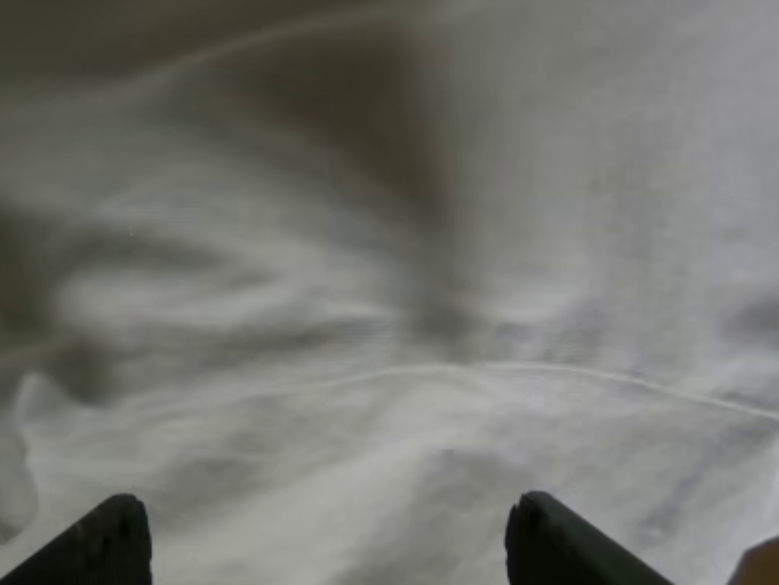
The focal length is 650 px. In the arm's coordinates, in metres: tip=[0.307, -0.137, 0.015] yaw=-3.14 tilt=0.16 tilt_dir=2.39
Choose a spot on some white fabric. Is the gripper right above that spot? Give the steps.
White fabric: at (322, 238)
Where the gripper would land: (309, 414)
Offset right in the picture ≈ 0.002 m
Offset up in the picture ≈ 0.036 m
Picture right, in the arm's axes = (cos(yaw), sin(yaw)) = (cos(-3.14), sin(-3.14)) = (-1.000, -0.002)
Picture up, in the arm's axes = (-sin(yaw), cos(yaw)) = (0.002, -1.000)
Move = offset right × picture right + offset up × picture up = 0.002 × (-1.000, -0.002) + 0.036 × (0.002, -1.000) = (-0.002, -0.036) m
Target = tip + move = (0.307, -0.137) + (-0.002, -0.036) = (0.305, -0.173) m
Length of the move = √((-0.002)² + (-0.036)²) = 0.036 m
Lined up (within 0.02 m)? 0.036 ≥ 0.02, so no
